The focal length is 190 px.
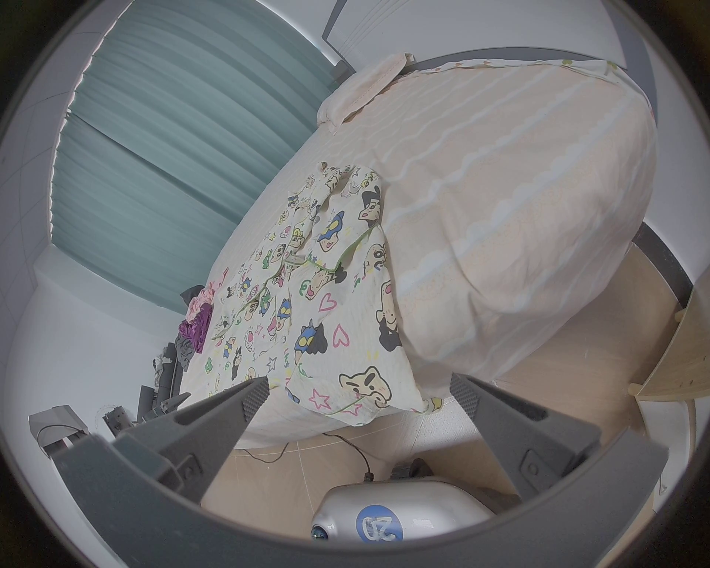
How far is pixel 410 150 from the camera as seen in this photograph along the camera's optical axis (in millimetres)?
251

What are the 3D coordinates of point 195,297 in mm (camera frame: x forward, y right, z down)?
(876, -888, 72)

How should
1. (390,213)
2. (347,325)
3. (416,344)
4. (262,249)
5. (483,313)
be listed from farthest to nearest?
(262,249) → (390,213) → (347,325) → (416,344) → (483,313)

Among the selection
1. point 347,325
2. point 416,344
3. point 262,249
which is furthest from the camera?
point 262,249

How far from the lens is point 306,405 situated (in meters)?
0.191

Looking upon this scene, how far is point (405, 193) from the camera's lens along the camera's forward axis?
0.217 meters

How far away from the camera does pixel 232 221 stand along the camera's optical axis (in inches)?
62.16

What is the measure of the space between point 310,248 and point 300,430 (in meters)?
0.329

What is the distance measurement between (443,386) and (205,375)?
2.207 feet

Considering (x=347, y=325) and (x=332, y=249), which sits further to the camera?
(x=332, y=249)

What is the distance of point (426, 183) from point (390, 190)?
5.1 cm

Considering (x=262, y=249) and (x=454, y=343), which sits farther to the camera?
(x=262, y=249)

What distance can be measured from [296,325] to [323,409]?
10.9cm

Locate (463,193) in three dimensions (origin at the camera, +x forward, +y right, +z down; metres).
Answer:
(0.164, 0.109, -0.090)

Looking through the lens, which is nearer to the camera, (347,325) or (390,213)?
(347,325)

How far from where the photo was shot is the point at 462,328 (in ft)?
0.466

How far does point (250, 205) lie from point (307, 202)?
4.939ft

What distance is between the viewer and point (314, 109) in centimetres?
117.5

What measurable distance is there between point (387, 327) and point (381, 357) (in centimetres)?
2.7

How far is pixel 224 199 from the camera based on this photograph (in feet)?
4.655

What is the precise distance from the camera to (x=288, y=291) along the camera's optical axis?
0.987 feet

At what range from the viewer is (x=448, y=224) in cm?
16.4

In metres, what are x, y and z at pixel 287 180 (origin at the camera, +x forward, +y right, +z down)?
(0.753, -0.295, -0.457)
